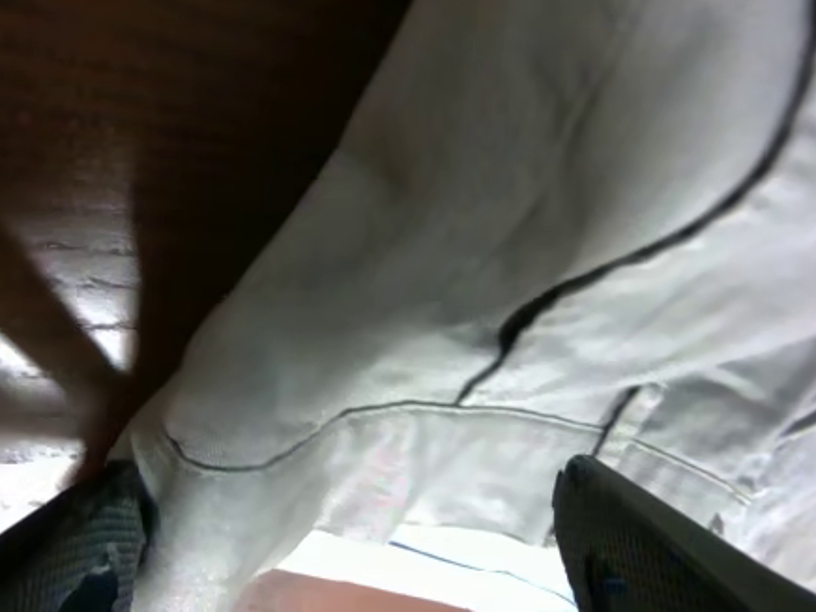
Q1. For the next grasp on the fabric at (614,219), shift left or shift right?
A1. Right

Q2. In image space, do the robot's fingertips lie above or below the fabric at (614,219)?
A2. Below

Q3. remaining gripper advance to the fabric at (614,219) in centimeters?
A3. 1.4 cm

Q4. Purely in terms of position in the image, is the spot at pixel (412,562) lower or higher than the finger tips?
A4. Lower

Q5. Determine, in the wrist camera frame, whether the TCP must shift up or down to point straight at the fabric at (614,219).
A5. Up

